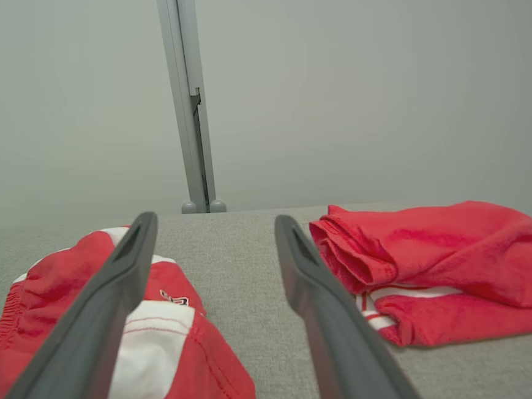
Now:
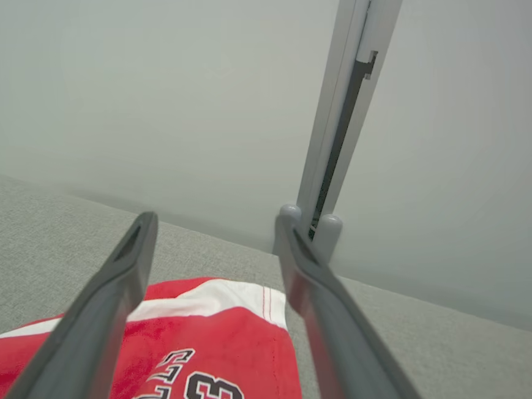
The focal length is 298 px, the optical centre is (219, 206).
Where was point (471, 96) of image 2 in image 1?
[260, 100]
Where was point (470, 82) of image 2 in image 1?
[256, 92]
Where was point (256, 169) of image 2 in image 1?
[154, 185]
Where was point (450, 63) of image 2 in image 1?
[241, 85]
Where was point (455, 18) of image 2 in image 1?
[232, 60]
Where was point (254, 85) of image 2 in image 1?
[132, 126]
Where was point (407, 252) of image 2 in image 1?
[274, 211]
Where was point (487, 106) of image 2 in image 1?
[271, 103]
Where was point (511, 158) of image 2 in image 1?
[298, 129]
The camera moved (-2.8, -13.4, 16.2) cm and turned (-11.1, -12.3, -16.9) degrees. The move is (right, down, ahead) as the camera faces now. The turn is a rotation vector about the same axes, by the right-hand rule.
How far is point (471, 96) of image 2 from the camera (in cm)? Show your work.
Match in image 1: (260, 100)
Lens distortion: too large to triangulate
Estimated depth: about 34.6 cm
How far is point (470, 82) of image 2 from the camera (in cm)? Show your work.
Match in image 1: (256, 92)
Lens distortion: too large to triangulate
Estimated depth: about 34.0 cm
